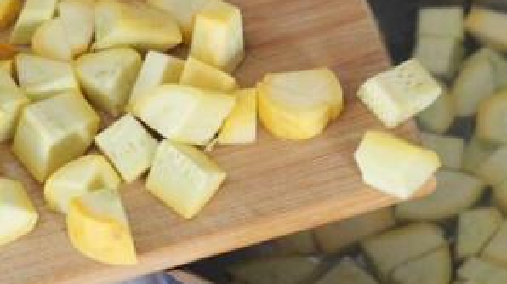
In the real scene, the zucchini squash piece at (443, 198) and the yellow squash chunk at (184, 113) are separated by 165 millimetres, point to point.
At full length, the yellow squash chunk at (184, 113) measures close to 29 millimetres.
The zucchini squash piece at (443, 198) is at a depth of 728 millimetres.
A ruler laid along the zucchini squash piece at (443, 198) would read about 36 millimetres.
